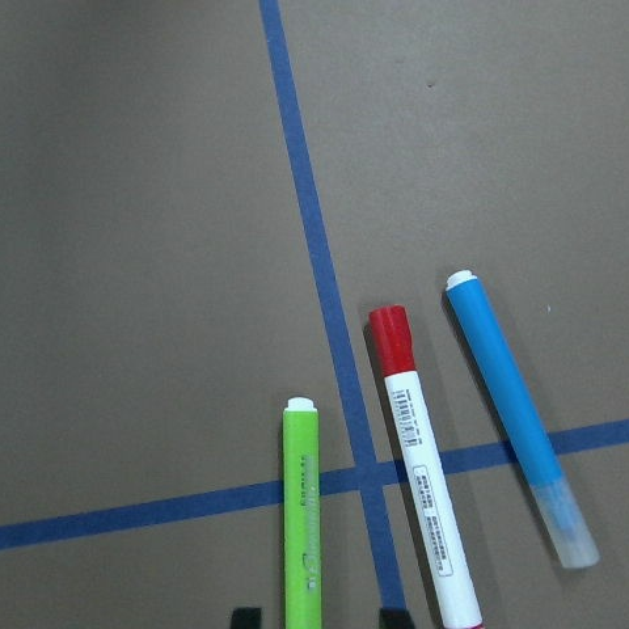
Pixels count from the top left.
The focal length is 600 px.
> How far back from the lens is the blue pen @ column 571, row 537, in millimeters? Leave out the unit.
249
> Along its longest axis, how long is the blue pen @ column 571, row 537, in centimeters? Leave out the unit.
13.3
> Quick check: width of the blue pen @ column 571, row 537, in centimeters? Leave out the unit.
1.5
